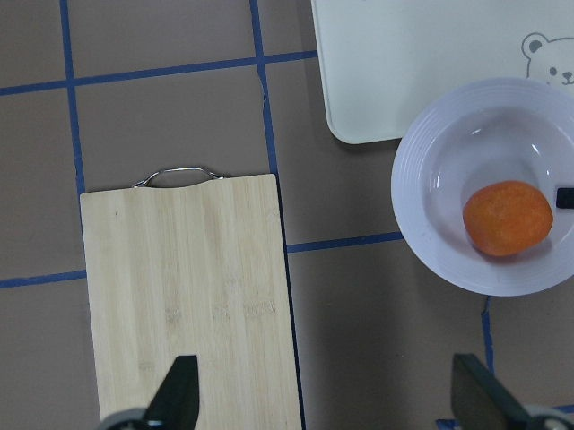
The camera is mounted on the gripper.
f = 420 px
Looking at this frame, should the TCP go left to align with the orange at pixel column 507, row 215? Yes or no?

No

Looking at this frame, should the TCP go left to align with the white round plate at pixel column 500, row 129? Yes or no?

No

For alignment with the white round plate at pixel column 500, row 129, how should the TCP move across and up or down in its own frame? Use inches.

Right: 8.7 inches / up: 4.7 inches

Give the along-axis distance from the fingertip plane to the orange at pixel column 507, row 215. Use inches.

10.1 inches

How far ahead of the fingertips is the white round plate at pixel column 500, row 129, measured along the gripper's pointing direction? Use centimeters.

32.0 centimeters

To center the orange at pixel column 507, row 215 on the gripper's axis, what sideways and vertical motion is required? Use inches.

Right: 7.9 inches / up: 1.2 inches

